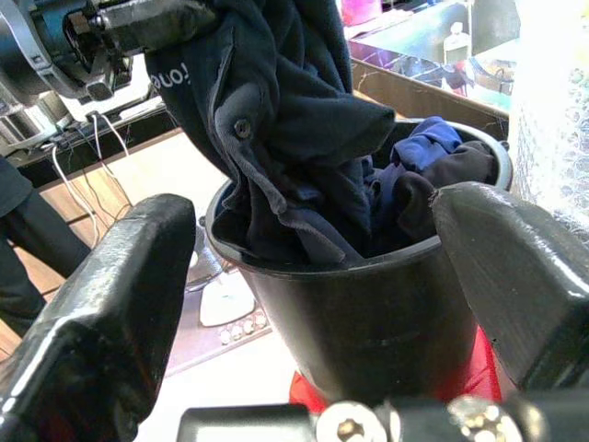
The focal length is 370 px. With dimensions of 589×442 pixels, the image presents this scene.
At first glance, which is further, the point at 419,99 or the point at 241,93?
the point at 419,99

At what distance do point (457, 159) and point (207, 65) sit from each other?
8.64 inches

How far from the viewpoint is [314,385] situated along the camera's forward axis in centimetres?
42.1

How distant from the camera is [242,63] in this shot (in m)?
0.212

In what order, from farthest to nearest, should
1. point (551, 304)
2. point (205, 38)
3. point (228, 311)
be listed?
point (228, 311)
point (205, 38)
point (551, 304)

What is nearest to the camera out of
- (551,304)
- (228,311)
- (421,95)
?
(551,304)

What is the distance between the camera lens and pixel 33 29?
0.186 meters

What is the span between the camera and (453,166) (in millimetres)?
310

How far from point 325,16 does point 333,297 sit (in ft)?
0.632

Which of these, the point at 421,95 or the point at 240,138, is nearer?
the point at 240,138

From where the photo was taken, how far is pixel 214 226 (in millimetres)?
321

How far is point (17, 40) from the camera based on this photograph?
0.187m

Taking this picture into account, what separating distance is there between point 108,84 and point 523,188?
0.280 metres

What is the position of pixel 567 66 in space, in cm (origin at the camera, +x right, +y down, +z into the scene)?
(16.2, -8.3, 21.2)

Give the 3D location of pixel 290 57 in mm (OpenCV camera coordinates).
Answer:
(2, -96, 233)

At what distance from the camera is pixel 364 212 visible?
0.295m

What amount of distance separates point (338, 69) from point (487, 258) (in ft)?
0.688

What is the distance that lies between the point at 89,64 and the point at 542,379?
0.232m

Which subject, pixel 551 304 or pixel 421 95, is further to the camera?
pixel 421 95

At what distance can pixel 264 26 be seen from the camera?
0.213 meters

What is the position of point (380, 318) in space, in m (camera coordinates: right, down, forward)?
(0.072, 0.084, 0.288)

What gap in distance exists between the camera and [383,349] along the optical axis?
1.043 ft

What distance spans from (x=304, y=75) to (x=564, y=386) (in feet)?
0.682
